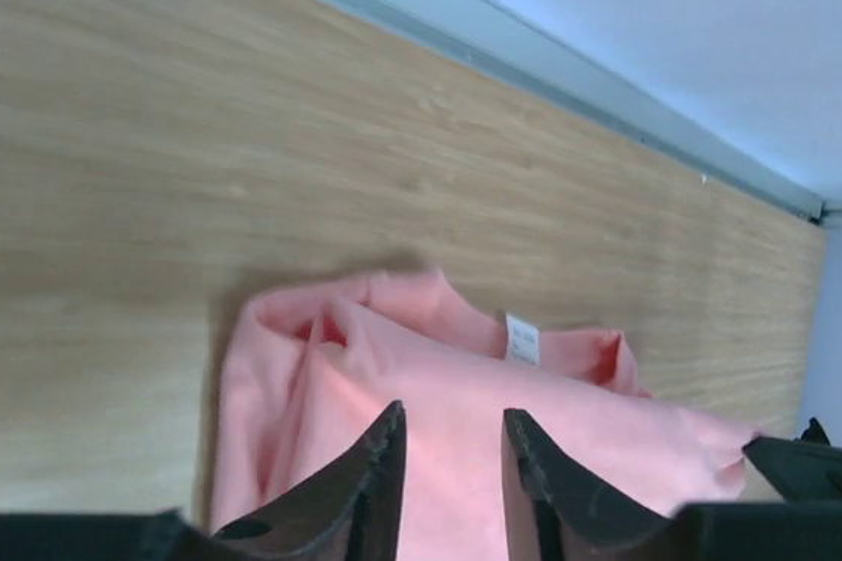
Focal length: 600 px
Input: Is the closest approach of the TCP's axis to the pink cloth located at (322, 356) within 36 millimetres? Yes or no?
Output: no
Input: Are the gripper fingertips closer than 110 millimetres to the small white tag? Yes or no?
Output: no
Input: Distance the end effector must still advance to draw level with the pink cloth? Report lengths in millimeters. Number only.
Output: 40
